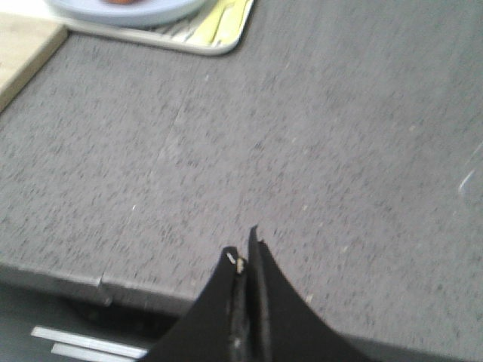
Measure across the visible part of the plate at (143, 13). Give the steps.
True size ≈ 14.6 cm
Opposite edges: (59, 13), (189, 13)
Size in pixels = 189 - 59 = 130 px
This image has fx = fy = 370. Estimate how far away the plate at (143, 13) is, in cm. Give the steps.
Depth = focal length · true size / size in pixels = 370 · 14.6 / 130 = 41.6 cm
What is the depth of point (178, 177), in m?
0.307
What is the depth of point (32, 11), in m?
0.454
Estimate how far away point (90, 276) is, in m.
0.252
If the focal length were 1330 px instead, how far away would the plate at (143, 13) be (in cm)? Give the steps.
Depth = focal length · true size / size in pixels = 1330 · 14.6 / 130 = 149.4 cm
